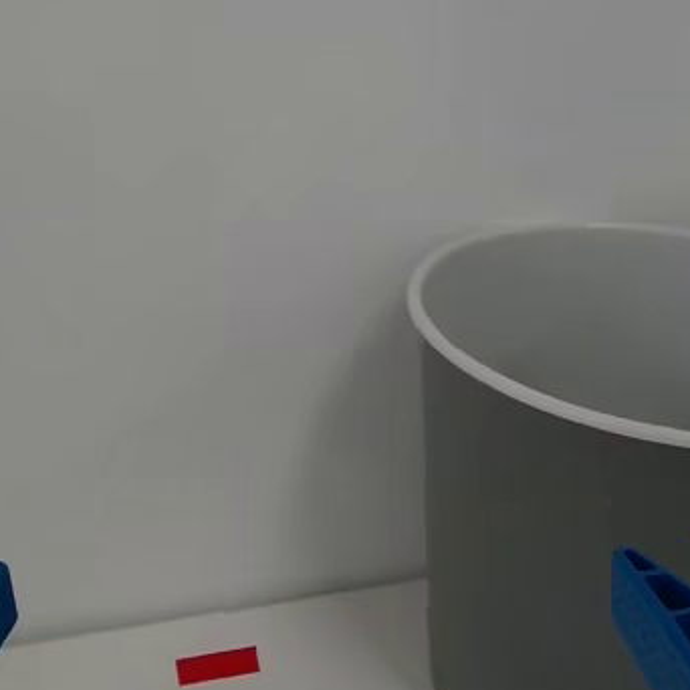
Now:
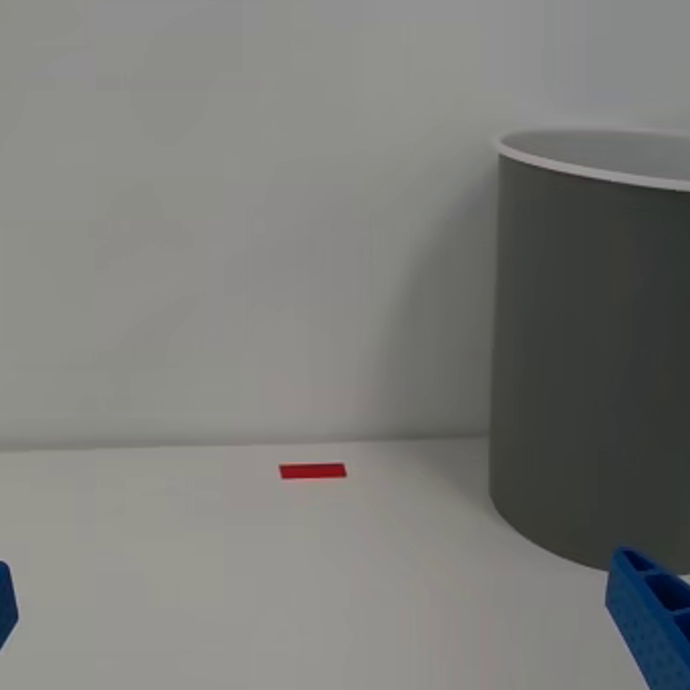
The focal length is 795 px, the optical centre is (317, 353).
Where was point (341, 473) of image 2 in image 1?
[253, 666]
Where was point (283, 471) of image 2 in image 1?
[180, 670]
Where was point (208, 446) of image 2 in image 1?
[90, 630]
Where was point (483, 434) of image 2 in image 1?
[422, 571]
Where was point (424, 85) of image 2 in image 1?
[319, 195]
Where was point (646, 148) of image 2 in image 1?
[604, 249]
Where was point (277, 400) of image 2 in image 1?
[169, 569]
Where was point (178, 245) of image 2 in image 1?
[16, 416]
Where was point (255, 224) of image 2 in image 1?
[114, 382]
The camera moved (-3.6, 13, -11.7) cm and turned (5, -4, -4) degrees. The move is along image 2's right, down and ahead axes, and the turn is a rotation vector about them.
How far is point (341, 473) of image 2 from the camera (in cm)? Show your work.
In image 1: (253, 666)
Lens distortion: small
Corrected for the turn = (253, 666) rotated by (-5, 4, 4) degrees = (282, 744)
Disparity in y = 744 - 473 = 271 px
Pixels from centre = 744 - 353 = 391 px
Depth = (focal length × move down - pixels from centre × move ahead) / disparity = (795 × 13 - 391 × (-11.7)) / 271 = (10335 - (-4574.7)) / 271 = 14909.7 / 271 = 55.0 cm
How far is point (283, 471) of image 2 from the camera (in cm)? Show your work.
In image 1: (180, 670)
Lens distortion: small
Corrected for the turn = (180, 670) rotated by (-5, 4, 4) degrees = (208, 741)
Disparity in y = 741 - 471 = 270 px
Pixels from centre = 741 - 353 = 388 px
Depth = (focal length × move down - pixels from centre × move ahead) / disparity = (795 × 13 - 388 × (-11.7)) / 270 = (10335 - (-4539.6)) / 270 = 14874.6 / 270 = 55.1 cm
